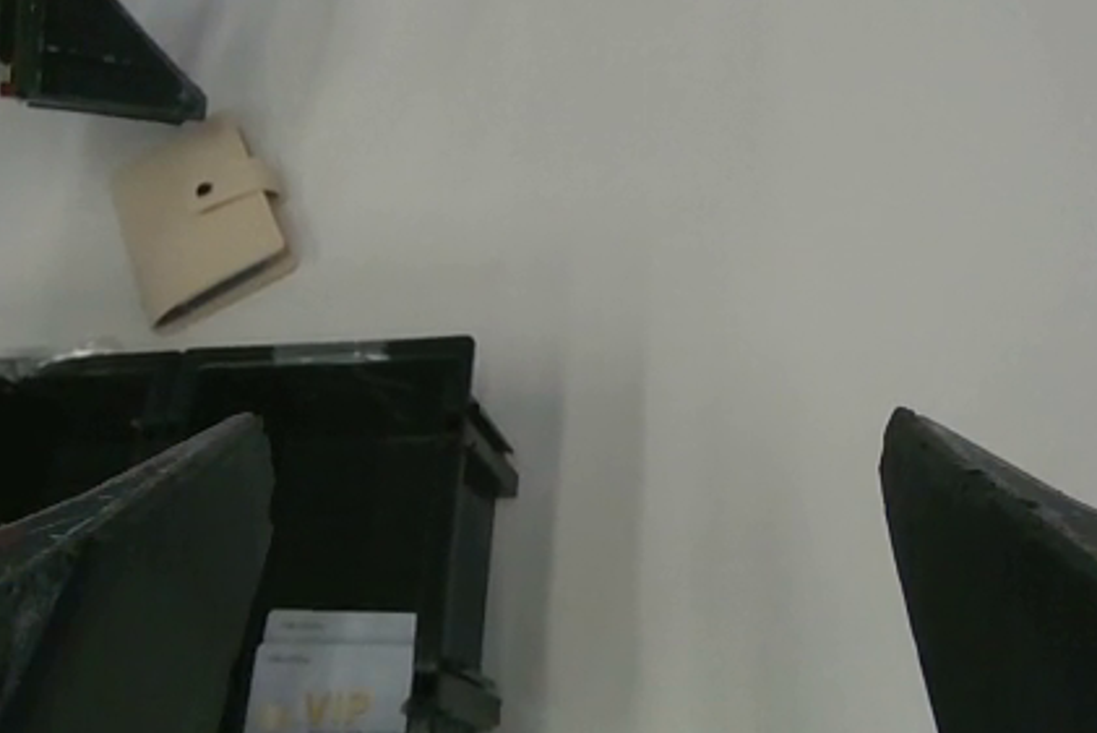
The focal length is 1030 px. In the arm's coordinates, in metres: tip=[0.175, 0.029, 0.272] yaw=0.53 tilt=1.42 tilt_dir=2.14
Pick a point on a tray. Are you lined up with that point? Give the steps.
Tray: at (384, 369)
Going straight down, the gripper lands at: (727, 720)
Error right in the image ≈ -0.118 m
Error up in the image ≈ 0.118 m
Image right, in the arm's axes = (cos(yaw), sin(yaw)) = (cos(0.53), sin(0.53)) = (0.863, 0.506)
Image up, in the arm's axes = (-sin(yaw), cos(yaw)) = (-0.506, 0.863)
Move = error right · image right + error up · image up = -0.118 · (0.863, 0.506) + 0.118 · (-0.506, 0.863) = (-0.162, 0.042) m
Goal = tip + move = (0.175, 0.029) + (-0.162, 0.042) = (0.013, 0.071) m
Length of the move = √((-0.162)² + 0.042²) = 0.167 m
Lined up (within 0.02 m)? 0.167 ≥ 0.02, so no
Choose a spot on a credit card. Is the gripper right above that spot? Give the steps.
Credit card: at (327, 705)
Going straight down, the gripper lands at: (727, 720)
Error right in the image ≈ -0.156 m
Error up in the image ≈ 0.008 m
Image right, in the arm's axes = (cos(yaw), sin(yaw)) = (cos(0.53), sin(0.53)) = (0.863, 0.506)
Image up, in the arm's axes = (-sin(yaw), cos(yaw)) = (-0.506, 0.863)
Move = error right · image right + error up · image up = -0.156 · (0.863, 0.506) + 0.008 · (-0.506, 0.863) = (-0.139, -0.072) m
Goal = tip + move = (0.175, 0.029) + (-0.139, -0.072) = (0.036, -0.043) m
Length of the move = √((-0.139)² + (-0.072)²) = 0.157 m
Lined up (within 0.02 m)? 0.157 ≥ 0.02, so no
